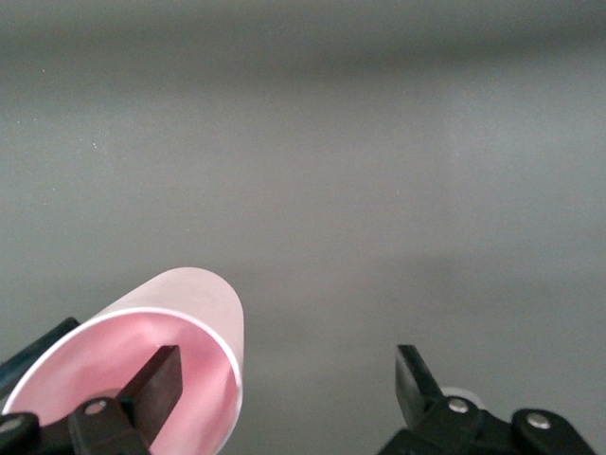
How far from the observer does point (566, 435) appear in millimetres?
91

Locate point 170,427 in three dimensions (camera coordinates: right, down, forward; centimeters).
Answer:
(-6.5, 9.6, 17.5)

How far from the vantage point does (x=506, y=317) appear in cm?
47.0

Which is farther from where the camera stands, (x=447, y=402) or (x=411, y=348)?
(x=411, y=348)

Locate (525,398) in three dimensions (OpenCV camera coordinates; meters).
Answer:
(0.295, 0.227, 0.485)

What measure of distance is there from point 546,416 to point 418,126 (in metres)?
0.392

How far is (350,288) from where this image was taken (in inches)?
18.63

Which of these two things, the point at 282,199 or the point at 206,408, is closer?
the point at 206,408

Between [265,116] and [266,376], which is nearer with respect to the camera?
[265,116]

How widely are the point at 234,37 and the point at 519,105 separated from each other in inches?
13.75

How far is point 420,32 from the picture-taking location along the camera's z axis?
425 millimetres

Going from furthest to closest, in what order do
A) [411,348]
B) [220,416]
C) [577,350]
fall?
[577,350], [220,416], [411,348]

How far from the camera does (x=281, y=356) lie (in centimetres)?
49.1

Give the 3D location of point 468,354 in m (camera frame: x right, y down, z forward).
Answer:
(0.214, 0.166, 0.479)

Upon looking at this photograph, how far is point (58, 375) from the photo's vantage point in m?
0.155

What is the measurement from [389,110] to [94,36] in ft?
1.214

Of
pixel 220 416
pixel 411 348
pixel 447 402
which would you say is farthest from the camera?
pixel 220 416

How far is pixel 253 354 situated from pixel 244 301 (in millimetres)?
75

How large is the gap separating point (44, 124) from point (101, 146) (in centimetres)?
7.9

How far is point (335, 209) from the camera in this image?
0.459 metres

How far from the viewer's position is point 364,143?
0.446 metres

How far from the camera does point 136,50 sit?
17.40 inches

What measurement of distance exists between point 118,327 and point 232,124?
0.319m
